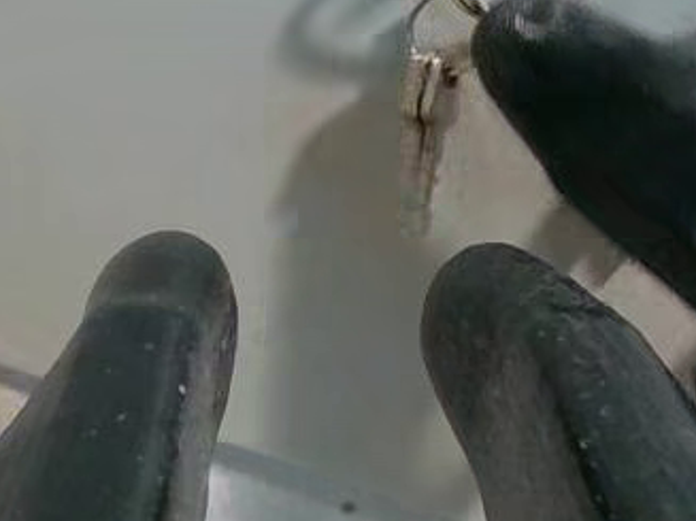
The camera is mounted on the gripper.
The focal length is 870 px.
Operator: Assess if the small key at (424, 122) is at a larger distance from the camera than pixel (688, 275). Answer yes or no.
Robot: yes
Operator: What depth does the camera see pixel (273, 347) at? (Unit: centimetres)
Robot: about 21.1 centimetres
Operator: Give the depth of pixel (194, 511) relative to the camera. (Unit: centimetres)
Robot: about 7.2 centimetres
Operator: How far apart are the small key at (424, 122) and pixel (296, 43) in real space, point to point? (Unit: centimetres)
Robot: about 3.4 centimetres
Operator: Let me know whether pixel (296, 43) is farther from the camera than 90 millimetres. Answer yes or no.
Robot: yes
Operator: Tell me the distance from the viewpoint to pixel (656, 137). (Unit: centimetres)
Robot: about 13.4 centimetres
